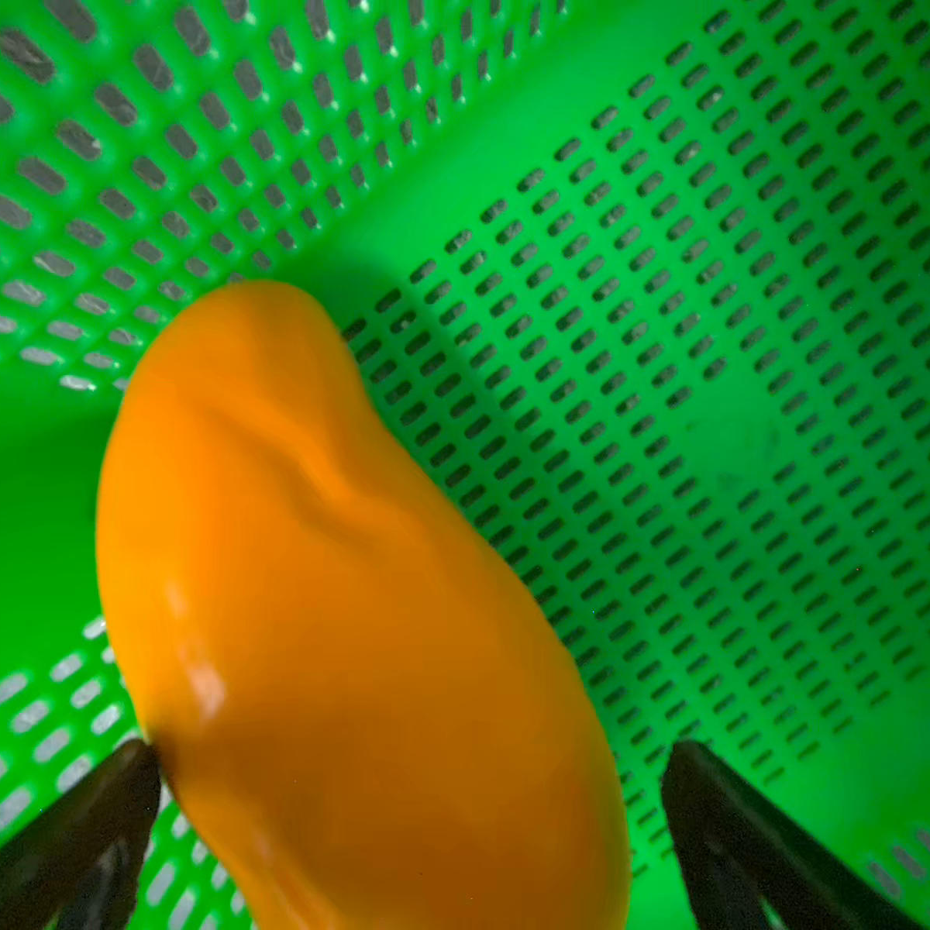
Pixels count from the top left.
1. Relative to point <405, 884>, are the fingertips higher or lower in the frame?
The fingertips are higher in the frame.
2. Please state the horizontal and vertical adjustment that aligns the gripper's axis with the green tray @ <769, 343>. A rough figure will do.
Move 10 centimeters right and 5 centimeters up.
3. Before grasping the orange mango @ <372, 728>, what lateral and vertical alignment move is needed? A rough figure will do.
Left by 1 centimeter, up by 1 centimeter.
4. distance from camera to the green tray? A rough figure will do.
14 centimeters.
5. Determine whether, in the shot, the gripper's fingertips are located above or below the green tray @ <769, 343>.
The gripper's fingertips appear below the green tray @ <769, 343> in the shot.
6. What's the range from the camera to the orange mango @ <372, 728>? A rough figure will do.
9 centimeters.
